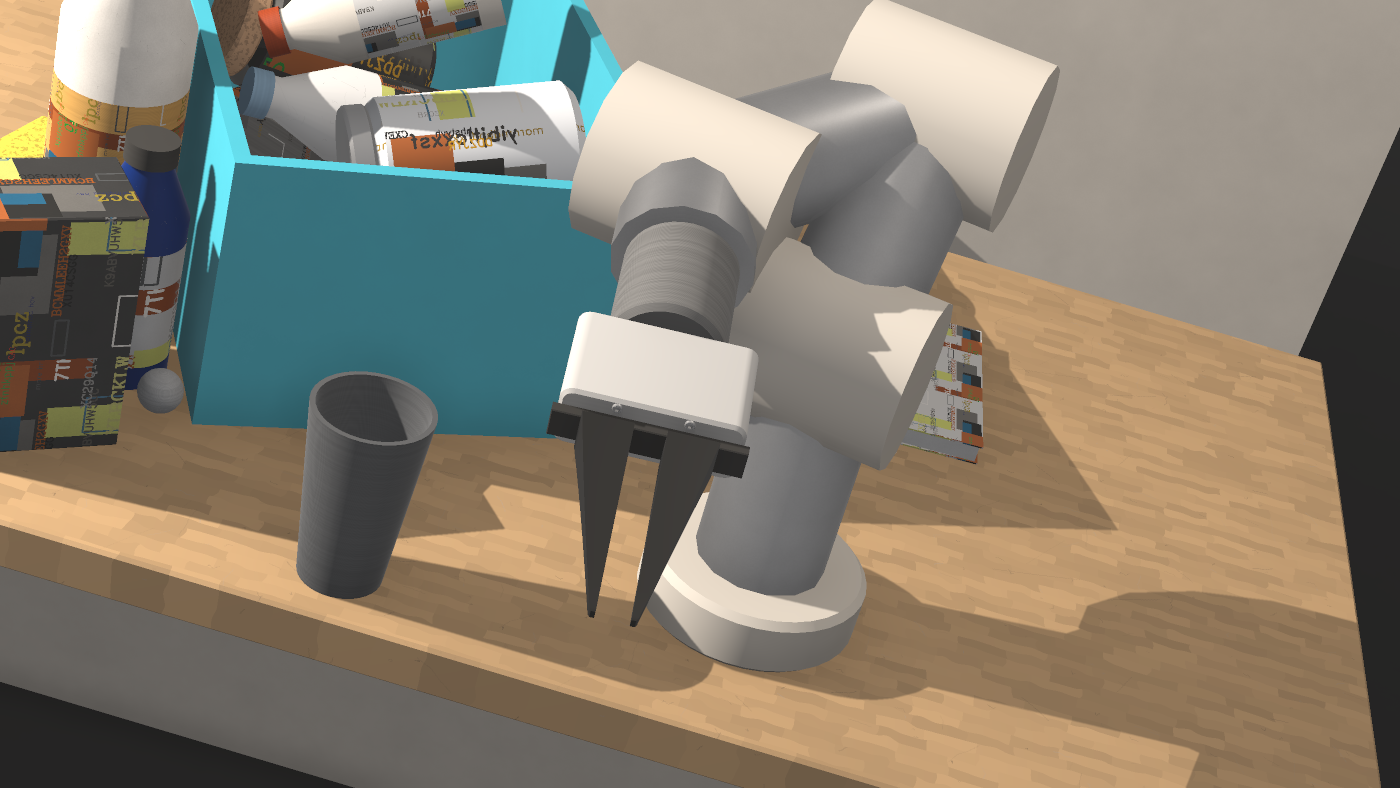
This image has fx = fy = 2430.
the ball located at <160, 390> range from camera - 1.36 metres
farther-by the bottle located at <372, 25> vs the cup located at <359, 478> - 0.27 metres
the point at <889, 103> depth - 1.26 metres
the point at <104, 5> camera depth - 1.33 metres
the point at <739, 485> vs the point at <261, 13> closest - the point at <739, 485>
